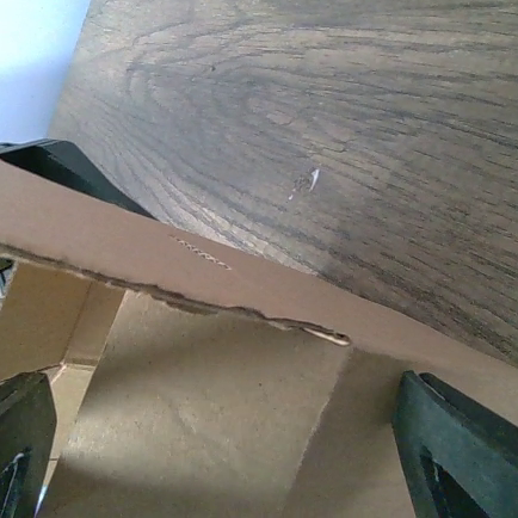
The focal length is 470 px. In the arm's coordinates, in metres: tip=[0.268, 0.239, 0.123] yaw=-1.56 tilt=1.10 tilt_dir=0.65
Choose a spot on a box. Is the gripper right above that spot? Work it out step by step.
Box: at (239, 398)
Spot straight below the gripper: (225, 399)
Offset right in the picture ≈ 0.004 m
Offset up in the picture ≈ 0.000 m
Picture right, in the arm's axes = (cos(yaw), sin(yaw)) = (cos(-1.56), sin(-1.56)) = (0.011, -1.000)
Picture up, in the arm's axes = (-sin(yaw), cos(yaw)) = (1.000, 0.011)
Move = offset right × picture right + offset up × picture up = 0.004 × (0.011, -1.000) + 0.000 × (1.000, 0.011) = (0.000, -0.004) m
Target = tip + move = (0.268, 0.239) + (0.000, -0.004) = (0.268, 0.235) m
Distance to move = √(0.000² + (-0.004)²) = 0.004 m
Lined up (within 0.02 m)? 0.004 < 0.02, so yes
